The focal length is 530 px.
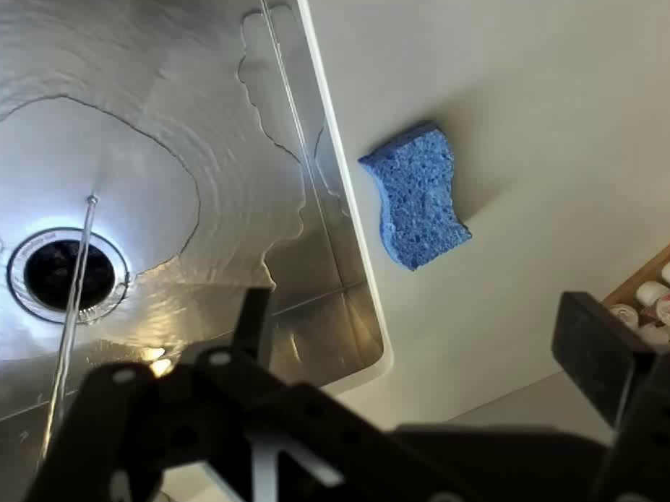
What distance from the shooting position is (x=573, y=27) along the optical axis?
41.7cm

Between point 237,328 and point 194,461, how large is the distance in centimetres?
3.3

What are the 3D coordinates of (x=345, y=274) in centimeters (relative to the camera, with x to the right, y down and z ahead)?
(1.2, 2.9, 65.1)

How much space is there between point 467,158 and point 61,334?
0.472 metres

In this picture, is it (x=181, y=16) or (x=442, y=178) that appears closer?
(x=442, y=178)

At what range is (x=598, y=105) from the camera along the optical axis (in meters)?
0.459

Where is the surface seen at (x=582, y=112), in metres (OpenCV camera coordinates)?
(0.208, -0.117, 0.457)

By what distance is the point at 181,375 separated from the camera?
0.116 metres

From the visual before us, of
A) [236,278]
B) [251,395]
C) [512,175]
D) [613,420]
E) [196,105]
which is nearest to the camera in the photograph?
[251,395]

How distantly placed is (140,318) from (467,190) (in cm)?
39.2

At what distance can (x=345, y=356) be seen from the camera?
0.566m

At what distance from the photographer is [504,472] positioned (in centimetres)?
8.7

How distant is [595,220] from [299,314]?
1.106ft

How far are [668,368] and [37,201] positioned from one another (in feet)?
1.807

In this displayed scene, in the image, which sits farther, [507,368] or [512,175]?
[507,368]

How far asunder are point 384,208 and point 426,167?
1.79 inches

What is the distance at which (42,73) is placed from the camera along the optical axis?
1.549ft

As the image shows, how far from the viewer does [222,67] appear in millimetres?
514

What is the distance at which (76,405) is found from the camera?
9.7 centimetres

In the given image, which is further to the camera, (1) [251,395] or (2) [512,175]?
(2) [512,175]

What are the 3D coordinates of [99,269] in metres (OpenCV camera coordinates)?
(-0.257, 0.020, 0.569)

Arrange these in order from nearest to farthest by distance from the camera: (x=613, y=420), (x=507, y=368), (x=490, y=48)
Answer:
1. (x=613, y=420)
2. (x=490, y=48)
3. (x=507, y=368)

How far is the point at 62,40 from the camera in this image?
1.527 ft
